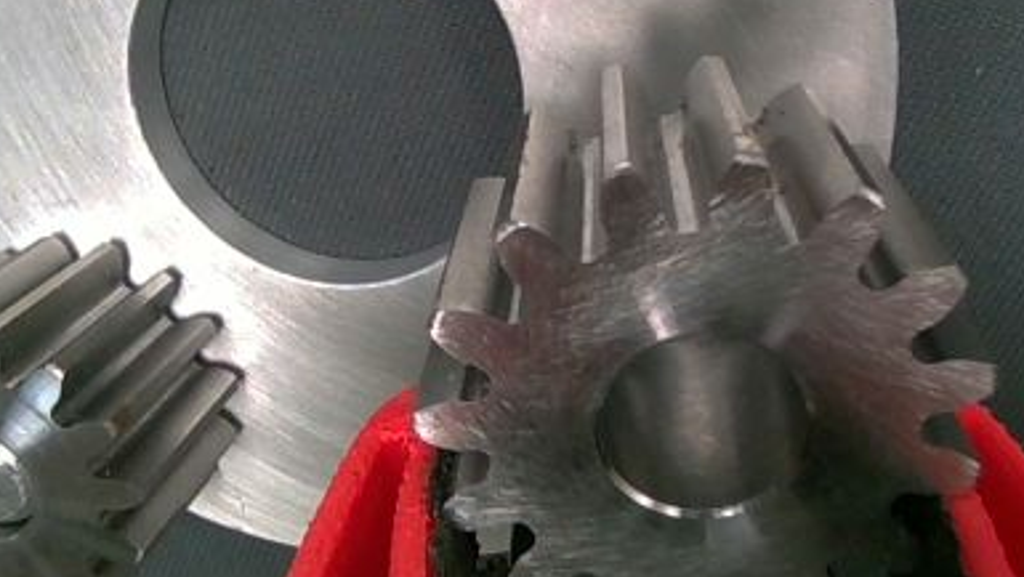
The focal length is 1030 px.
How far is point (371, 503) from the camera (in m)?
0.079
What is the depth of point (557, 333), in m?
0.072
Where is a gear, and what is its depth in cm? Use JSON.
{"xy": [698, 402], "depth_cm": 7.2}
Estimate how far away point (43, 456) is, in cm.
11.4
